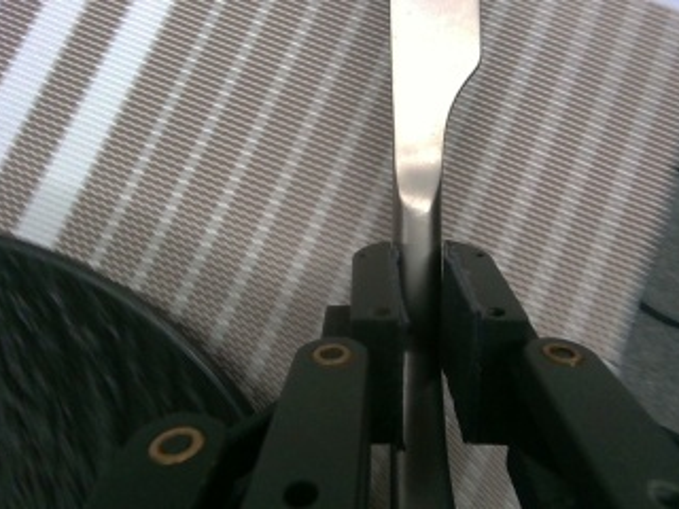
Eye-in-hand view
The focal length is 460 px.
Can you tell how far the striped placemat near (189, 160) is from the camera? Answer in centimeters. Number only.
13.1
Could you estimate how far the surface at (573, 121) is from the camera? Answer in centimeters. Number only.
12.9
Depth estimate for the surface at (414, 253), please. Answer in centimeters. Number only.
9.6
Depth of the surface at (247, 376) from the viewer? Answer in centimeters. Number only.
12.4
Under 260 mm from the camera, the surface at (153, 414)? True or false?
true
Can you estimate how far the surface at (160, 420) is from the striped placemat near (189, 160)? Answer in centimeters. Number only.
8.5
